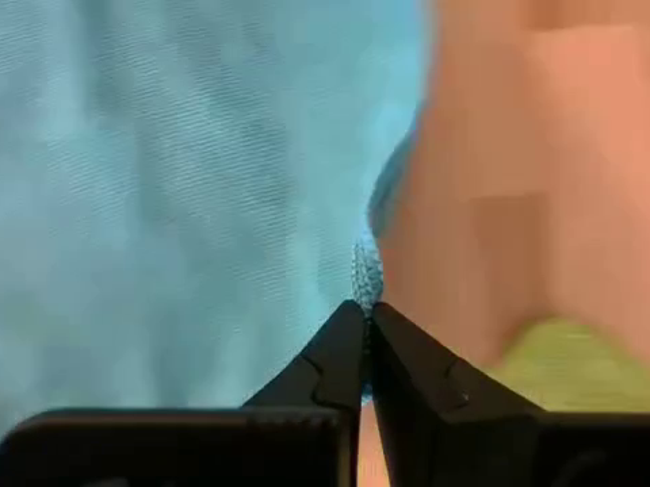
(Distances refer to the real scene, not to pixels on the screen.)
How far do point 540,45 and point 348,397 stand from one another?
188 mm

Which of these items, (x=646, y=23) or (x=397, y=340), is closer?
(x=397, y=340)

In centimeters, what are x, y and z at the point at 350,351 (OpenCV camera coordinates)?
(0.4, 1.9, 7.7)

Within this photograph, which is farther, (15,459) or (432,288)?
(432,288)

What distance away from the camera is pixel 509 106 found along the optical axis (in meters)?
0.185

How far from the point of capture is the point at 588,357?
0.560 ft

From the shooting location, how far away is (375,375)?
90 mm

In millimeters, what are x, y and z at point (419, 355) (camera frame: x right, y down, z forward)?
(16, 19, 75)

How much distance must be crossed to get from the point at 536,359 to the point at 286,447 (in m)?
0.165

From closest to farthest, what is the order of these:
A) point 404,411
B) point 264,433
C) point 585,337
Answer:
point 264,433
point 404,411
point 585,337

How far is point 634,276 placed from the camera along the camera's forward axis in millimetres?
173

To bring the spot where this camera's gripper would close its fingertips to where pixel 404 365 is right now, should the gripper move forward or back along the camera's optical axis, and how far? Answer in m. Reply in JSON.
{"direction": "back", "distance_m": 0.037}

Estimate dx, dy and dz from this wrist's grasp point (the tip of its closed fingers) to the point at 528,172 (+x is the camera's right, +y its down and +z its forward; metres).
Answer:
(0.073, -0.050, 0.072)

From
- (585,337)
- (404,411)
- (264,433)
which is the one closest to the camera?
(264,433)

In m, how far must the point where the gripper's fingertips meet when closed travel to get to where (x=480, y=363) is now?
0.087

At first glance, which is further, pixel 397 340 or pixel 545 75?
pixel 545 75

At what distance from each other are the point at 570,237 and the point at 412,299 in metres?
0.070

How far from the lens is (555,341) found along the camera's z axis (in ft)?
0.565

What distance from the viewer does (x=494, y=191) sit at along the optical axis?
0.596 ft

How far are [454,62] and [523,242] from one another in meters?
0.083

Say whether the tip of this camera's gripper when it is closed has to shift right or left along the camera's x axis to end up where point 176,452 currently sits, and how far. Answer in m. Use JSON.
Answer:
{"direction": "left", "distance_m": 0.024}

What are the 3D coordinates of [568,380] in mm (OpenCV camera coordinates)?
(96, 54, 170)

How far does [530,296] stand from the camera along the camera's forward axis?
0.176 m

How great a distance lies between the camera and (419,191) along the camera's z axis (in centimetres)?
18.4

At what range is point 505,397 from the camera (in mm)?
62

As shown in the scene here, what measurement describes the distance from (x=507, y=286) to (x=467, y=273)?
16 mm

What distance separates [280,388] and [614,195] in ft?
0.572
